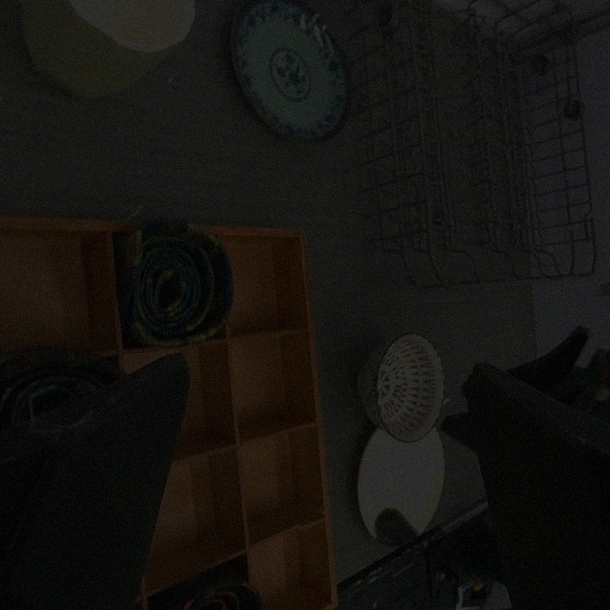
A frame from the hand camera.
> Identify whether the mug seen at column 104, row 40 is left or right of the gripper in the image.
left
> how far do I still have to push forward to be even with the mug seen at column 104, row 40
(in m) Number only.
0.212
